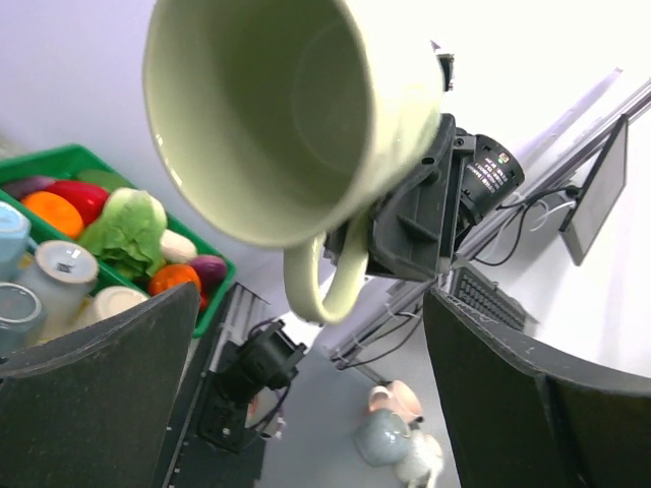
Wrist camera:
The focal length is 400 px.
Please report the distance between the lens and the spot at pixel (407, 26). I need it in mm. approx. 124 millimeters
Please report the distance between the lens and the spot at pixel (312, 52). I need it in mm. approx. 179 millimeters
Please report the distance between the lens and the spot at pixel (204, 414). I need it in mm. approx. 558 millimeters
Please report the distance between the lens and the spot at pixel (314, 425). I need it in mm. approx. 724 millimeters
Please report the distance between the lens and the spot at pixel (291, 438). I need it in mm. approx. 658 millimeters
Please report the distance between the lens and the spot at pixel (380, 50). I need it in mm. approx. 102 millimeters
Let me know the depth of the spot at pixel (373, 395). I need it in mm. approx. 851 millimeters
